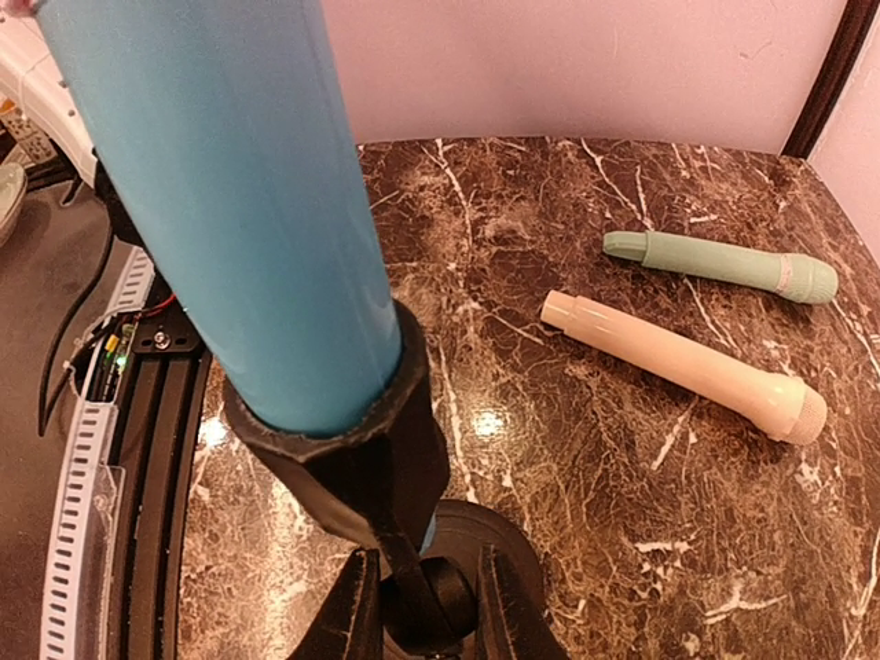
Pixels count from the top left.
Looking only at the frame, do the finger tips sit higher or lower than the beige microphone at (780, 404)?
lower
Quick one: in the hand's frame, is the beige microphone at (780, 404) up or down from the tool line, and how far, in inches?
2.8 inches down
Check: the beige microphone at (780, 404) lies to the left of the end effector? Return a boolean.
false
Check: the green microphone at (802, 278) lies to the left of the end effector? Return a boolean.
false
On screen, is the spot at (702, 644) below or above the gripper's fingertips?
below
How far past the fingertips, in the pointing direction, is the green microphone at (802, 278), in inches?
9.8 inches
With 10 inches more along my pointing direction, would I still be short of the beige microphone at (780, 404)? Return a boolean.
false
